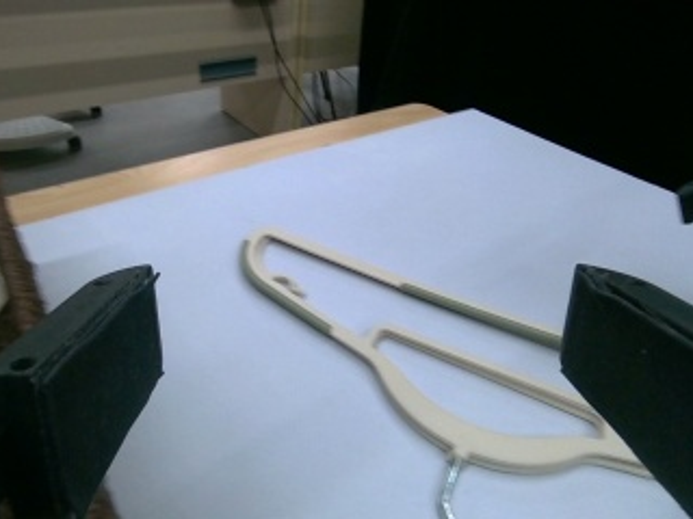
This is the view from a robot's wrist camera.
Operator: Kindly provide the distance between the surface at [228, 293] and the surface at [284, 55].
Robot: About 1.484m.
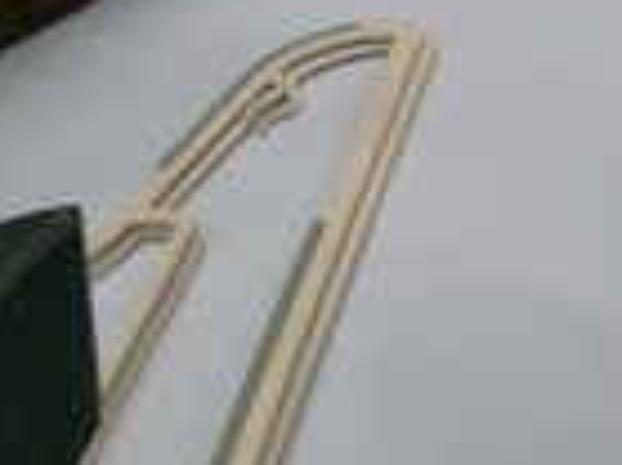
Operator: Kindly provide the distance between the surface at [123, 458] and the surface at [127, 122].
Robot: About 0.180m.
